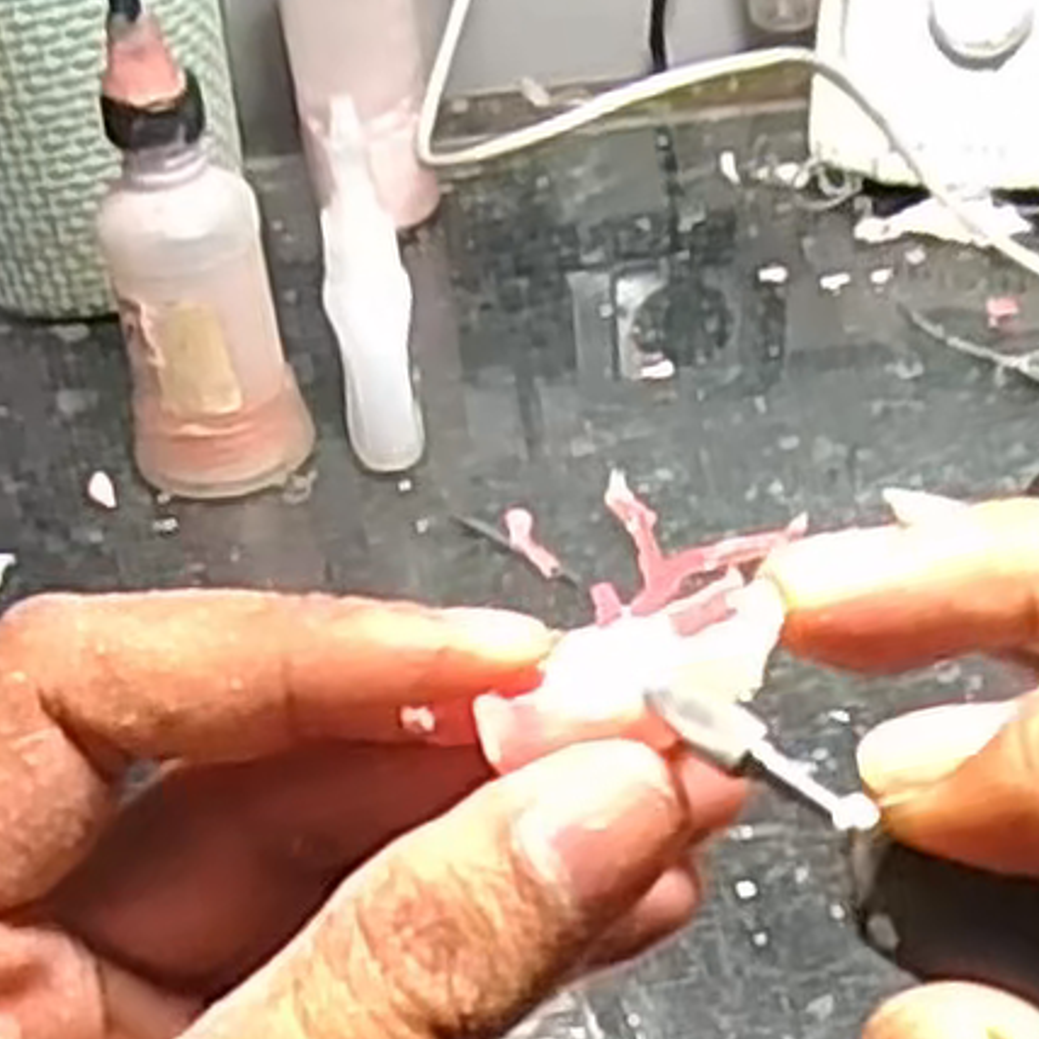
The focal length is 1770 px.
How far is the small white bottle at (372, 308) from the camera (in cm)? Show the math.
Endpoints: (334, 100), (396, 475)
True size ~ 8.9 cm
Apparent size = sqrt((396 - 334)**2 + (475 - 100)**2) = 380 px
Depth = focal length * true size / apparent size = 1770 * 8.9 / 380 = 41.5 cm
